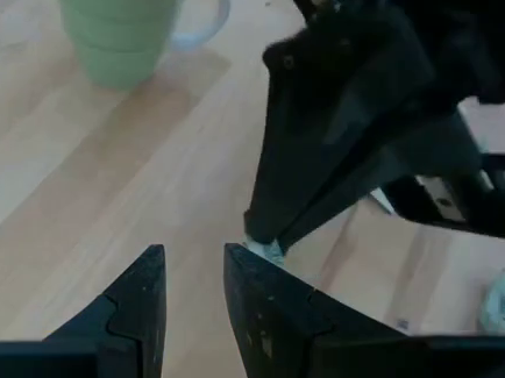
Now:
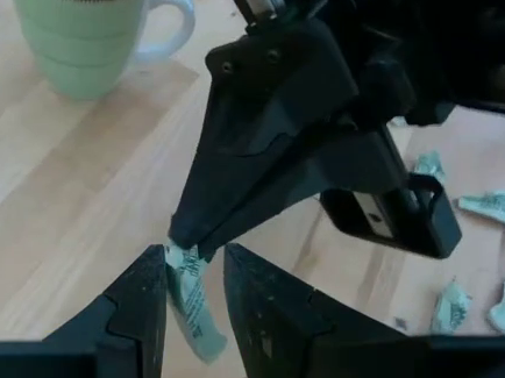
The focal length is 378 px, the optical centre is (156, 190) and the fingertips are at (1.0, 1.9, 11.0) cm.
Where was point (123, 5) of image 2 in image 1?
out of view
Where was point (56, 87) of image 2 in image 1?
[93, 74]
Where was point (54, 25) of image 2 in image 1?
[92, 8]
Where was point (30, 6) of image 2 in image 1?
out of view
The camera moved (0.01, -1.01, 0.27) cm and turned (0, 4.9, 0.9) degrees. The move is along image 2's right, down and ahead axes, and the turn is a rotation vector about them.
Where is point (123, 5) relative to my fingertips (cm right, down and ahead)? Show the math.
In image 1: out of view, so can't triangulate
Depth by eye ≈ 20.8 cm
Right of the camera = (x - centre x) · depth / focal length = (123 - 156) · 20.8 / 378 = -1.8 cm
Down from the camera = (y - centre y) · depth / focal length = (5 - 190) · 20.8 / 378 = -10.2 cm
From the fingertips = (right, down, depth) - fingertips = (-1.8, -10.2, 20.8) - (1.0, 1.9, 11.0) = (-2.8, -12.1, 9.8) cm
If I closed now, would that point be between the fingertips? no
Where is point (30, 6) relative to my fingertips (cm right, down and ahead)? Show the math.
In image 1: out of view, so can't triangulate
Depth by eye ≈ 20.7 cm
Right of the camera ≈ -7.0 cm
Down from the camera ≈ -10.2 cm
From the fingertips = (right, down, depth) - fingertips = (-7.0, -10.2, 20.7) - (1.0, 1.9, 11.0) = (-8.0, -12.1, 9.7) cm
If I closed now, would that point be between the fingertips? no
